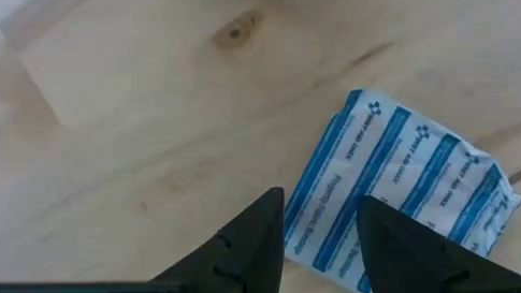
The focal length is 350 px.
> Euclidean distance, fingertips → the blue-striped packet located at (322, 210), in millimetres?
3 millimetres
